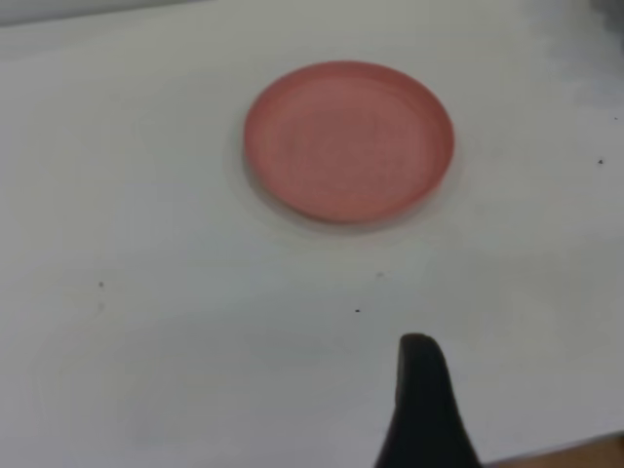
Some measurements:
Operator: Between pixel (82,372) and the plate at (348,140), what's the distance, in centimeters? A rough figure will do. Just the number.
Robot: 31
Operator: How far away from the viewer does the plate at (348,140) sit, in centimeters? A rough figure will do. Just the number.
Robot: 57
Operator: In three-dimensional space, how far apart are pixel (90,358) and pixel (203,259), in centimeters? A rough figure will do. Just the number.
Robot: 12
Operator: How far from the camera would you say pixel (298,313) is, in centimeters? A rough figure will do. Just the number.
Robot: 48
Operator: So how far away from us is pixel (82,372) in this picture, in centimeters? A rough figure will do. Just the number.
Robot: 45
